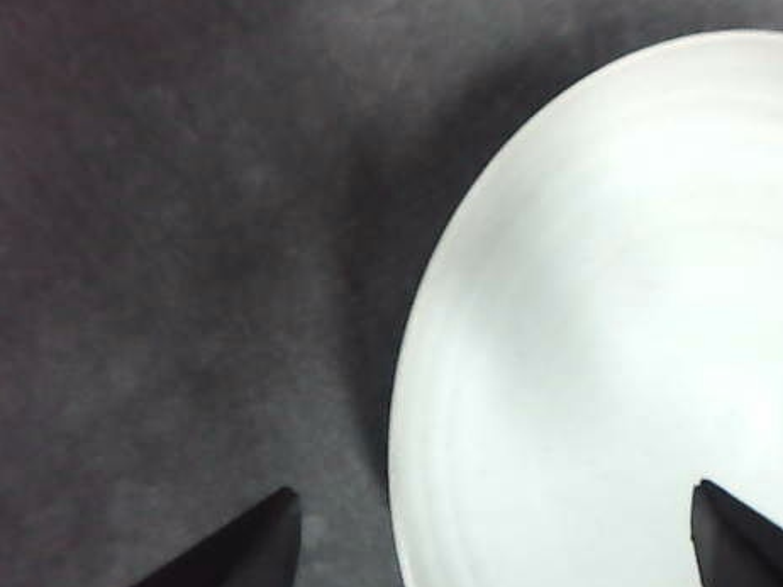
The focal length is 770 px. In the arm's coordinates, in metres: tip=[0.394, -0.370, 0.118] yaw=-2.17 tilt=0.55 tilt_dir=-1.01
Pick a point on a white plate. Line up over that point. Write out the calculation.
White plate: at (736, 268)
Spot straight below the gripper: (439, 480)
Gap right in the picture: about 0.090 m
Gap up in the picture: about 0.059 m
Picture right, in the arm's axes = (cos(yaw), sin(yaw)) = (cos(-2.17), sin(-2.17)) = (-0.564, -0.826)
Picture up, in the arm's axes = (-sin(yaw), cos(yaw)) = (0.826, -0.564)
Move = gap right * picture right + gap up * picture up = 0.090 * (-0.564, -0.826) + 0.059 * (0.826, -0.564) = (-0.002, -0.108) m
Target = tip + move = (0.394, -0.370) + (-0.002, -0.108) = (0.392, -0.478) m
Length of the move = sqrt((-0.002)^2 + (-0.108)^2) = 0.108 m
Lined up already (within 0.02 m)? 0.108 >= 0.02, so no
